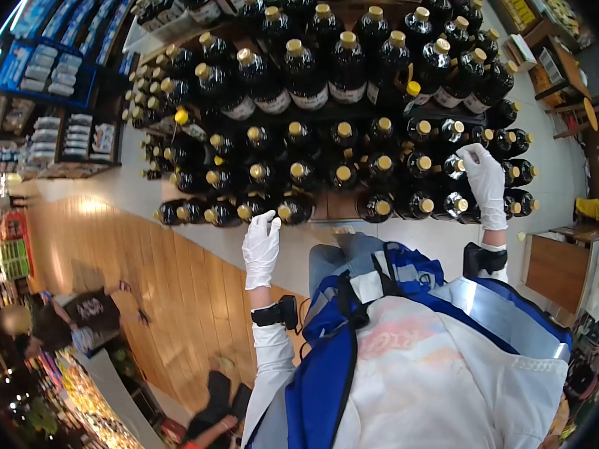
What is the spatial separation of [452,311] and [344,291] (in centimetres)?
24.9

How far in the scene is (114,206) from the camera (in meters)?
1.827

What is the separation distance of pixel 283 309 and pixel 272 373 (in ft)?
0.437

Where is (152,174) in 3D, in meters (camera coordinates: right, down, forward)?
(-0.590, -0.200, 0.769)

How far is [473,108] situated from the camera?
20.34 inches

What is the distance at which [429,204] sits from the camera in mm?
521

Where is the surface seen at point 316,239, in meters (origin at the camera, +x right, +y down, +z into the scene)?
(0.108, 0.097, 1.476)

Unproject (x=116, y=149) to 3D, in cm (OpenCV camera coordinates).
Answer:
(-187.8, -76.7, 170.4)

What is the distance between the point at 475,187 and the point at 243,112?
0.609 metres

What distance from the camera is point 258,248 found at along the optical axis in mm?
459

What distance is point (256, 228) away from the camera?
47.6 cm

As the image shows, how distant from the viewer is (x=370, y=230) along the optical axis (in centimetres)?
144.9

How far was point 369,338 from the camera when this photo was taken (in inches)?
9.86

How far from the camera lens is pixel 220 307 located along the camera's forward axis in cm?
171.5

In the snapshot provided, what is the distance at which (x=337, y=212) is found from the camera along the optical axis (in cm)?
87.7

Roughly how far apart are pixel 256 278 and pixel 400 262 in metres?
0.312
